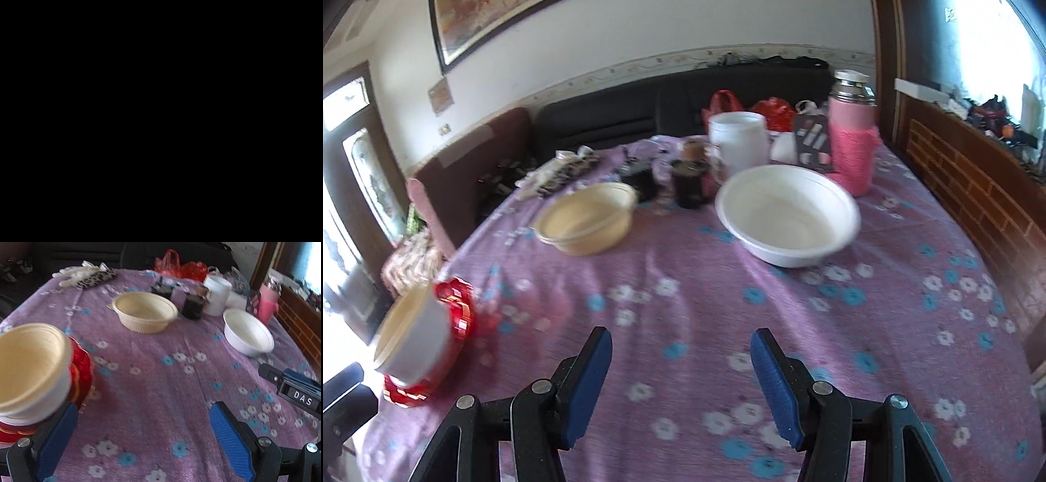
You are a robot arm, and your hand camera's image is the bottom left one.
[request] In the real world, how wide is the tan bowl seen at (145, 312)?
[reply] Something like 13.9 cm.
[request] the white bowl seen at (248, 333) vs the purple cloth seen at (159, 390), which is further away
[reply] I'd go with the white bowl.
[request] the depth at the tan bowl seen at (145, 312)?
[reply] I'd say 46.0 cm.
